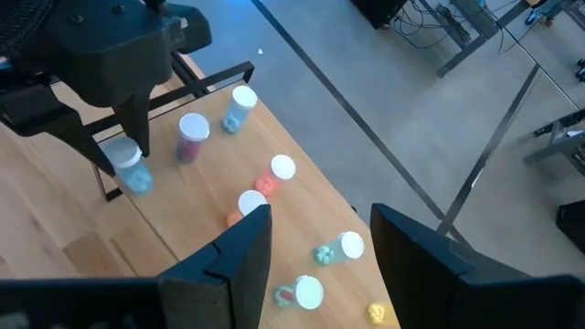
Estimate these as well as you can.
the white cap at [194, 123] grasp width: 26 mm
the white cap at [194, 123] observed depth: 272 mm
